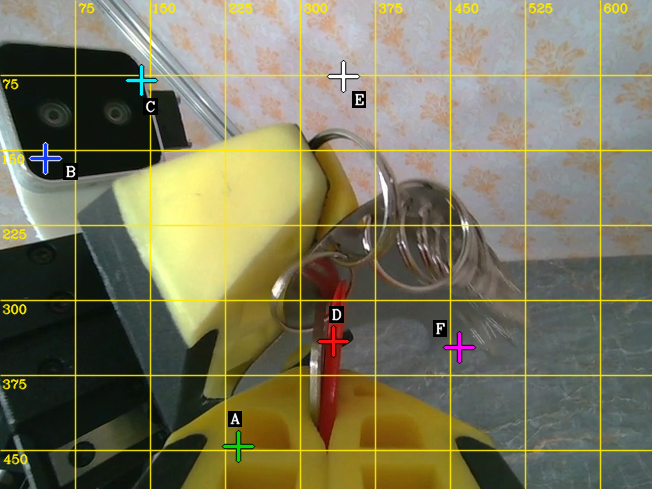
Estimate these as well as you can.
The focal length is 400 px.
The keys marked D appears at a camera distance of 7cm.
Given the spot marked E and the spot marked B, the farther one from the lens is the spot marked E.
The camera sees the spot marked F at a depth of 59cm.
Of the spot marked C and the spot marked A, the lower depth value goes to the spot marked A.
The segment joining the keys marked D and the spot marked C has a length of 12cm.
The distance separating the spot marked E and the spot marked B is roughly 50cm.
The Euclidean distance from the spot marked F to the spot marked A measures 58cm.
